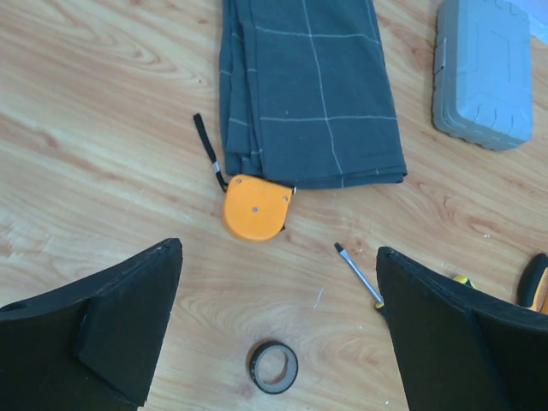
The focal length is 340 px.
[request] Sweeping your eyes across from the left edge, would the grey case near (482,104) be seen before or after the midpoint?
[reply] after
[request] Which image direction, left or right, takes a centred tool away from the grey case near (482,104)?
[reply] left
